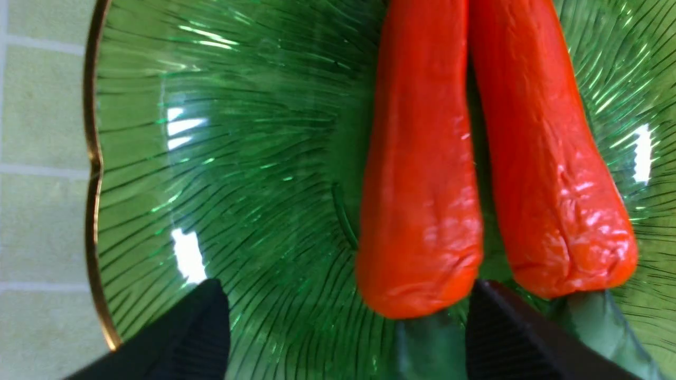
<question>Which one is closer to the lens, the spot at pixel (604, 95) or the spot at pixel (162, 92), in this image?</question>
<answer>spot at pixel (162, 92)</answer>
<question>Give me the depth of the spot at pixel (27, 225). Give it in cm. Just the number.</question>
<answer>15.7</answer>
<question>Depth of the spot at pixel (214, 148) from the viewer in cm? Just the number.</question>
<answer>15.4</answer>
